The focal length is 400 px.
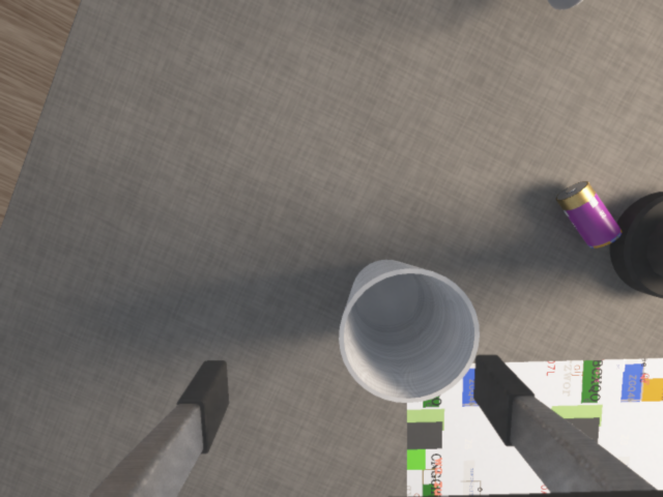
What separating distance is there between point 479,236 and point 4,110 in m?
1.283

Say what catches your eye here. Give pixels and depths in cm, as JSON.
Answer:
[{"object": "battery", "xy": [588, 214], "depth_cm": 31.7}, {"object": "cup", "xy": [407, 332], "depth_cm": 33.1}]

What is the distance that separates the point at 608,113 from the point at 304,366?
33.5cm

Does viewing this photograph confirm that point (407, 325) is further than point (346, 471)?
No

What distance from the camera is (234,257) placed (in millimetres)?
348

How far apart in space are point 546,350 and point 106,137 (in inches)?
16.66

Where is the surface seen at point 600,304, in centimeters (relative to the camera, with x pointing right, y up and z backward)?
(23.7, -5.0, -35.4)

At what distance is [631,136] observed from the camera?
333 millimetres

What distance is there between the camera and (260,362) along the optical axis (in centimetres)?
36.2

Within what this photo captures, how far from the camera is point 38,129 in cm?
33.3

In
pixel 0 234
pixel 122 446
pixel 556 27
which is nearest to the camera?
pixel 556 27

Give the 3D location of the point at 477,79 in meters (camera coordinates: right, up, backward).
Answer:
(0.118, 0.138, -0.327)

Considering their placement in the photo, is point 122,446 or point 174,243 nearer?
point 174,243

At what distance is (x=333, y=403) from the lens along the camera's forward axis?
0.368 meters

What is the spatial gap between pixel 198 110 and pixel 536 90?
0.909ft

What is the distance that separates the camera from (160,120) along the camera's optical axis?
0.332 m

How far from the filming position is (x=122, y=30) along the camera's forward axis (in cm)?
32.2

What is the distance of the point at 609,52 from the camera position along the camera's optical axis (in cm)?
32.3
